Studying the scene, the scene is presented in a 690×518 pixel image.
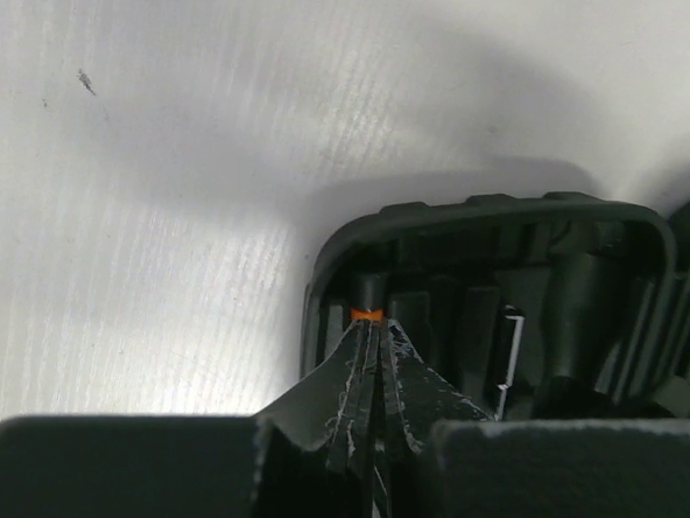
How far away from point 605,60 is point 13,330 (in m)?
0.232

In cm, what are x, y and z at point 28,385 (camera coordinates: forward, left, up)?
(19.1, 11.5, -4.6)

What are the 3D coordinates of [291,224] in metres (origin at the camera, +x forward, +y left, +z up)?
(0.185, 0.019, 0.012)

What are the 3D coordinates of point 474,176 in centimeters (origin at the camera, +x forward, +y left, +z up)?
(19.0, -4.9, 3.1)

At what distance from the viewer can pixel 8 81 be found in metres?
0.152

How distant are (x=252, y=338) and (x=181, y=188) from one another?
0.064 m

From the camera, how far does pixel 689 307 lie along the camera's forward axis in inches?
7.86

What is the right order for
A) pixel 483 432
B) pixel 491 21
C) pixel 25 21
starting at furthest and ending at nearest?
pixel 491 21
pixel 25 21
pixel 483 432

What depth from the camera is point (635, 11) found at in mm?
175

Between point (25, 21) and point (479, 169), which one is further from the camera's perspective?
point (479, 169)

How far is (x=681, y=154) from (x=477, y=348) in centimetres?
12.1

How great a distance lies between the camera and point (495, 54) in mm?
173

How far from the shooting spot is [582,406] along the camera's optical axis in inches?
8.45

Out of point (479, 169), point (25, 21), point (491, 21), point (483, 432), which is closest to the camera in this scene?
point (483, 432)

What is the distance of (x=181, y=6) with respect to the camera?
15.1 centimetres

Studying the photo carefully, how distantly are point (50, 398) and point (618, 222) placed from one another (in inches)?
8.85

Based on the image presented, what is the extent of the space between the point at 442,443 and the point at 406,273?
144mm

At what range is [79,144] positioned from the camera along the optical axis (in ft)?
0.531

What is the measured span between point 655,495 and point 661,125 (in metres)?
0.211

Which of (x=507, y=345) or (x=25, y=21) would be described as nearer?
(x=25, y=21)

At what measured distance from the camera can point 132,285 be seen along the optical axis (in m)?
0.183

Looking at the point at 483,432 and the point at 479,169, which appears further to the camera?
the point at 479,169

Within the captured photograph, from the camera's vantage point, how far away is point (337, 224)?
0.615 feet
